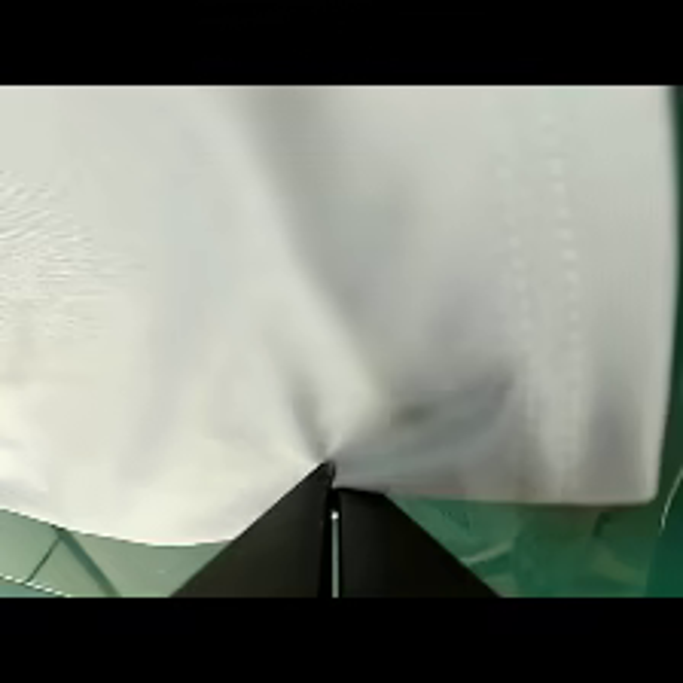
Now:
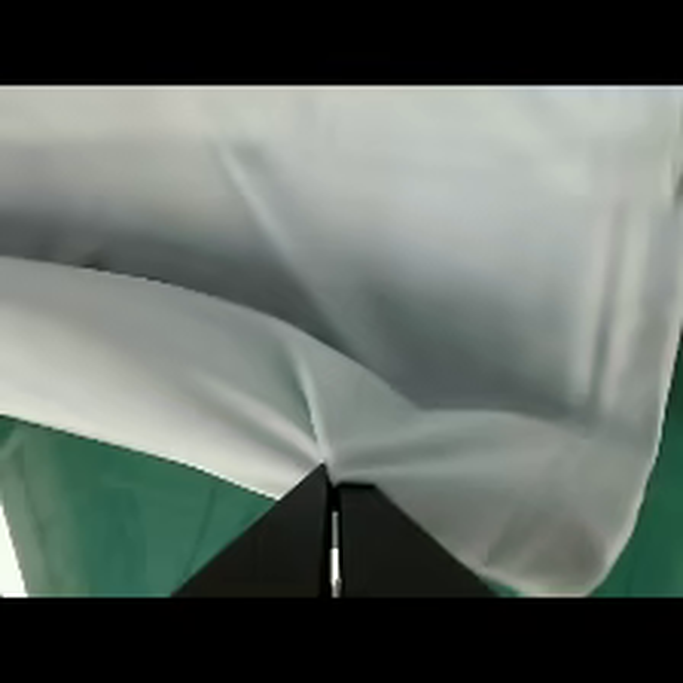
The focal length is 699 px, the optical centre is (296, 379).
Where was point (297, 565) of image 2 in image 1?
on the gripper
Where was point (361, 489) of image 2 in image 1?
on the gripper
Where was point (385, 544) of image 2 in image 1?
on the gripper
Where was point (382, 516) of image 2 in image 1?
on the gripper
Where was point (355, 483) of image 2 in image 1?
on the gripper
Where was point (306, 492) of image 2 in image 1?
on the gripper
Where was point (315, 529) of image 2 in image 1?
on the gripper
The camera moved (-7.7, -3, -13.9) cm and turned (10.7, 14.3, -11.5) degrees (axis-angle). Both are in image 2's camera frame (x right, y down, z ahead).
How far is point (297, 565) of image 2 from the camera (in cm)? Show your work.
Same point in image 1: it moves with the camera, so can't triangulate
Depth ≈ 11.3 cm
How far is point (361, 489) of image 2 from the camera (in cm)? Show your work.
Same point in image 1: it moves with the camera, so can't triangulate
Depth ≈ 15.0 cm
